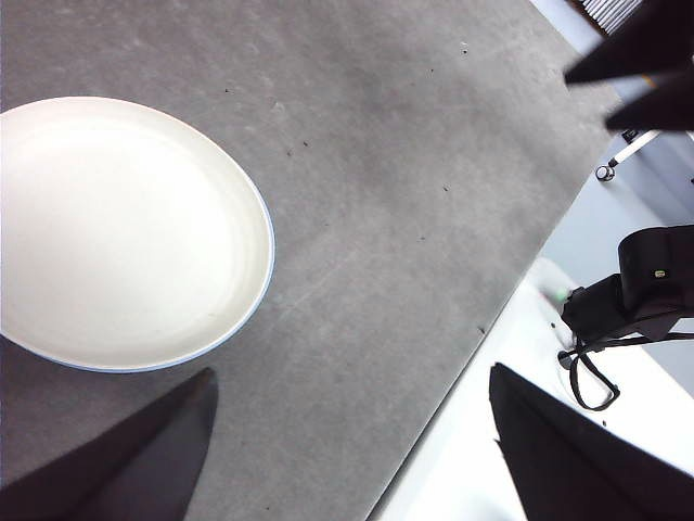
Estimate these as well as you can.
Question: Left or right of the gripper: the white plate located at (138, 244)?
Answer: left

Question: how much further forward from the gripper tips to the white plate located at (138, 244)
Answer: 219 millimeters forward.

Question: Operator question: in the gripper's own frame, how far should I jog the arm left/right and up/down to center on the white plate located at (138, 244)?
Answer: 151 millimeters left, 38 millimeters down.

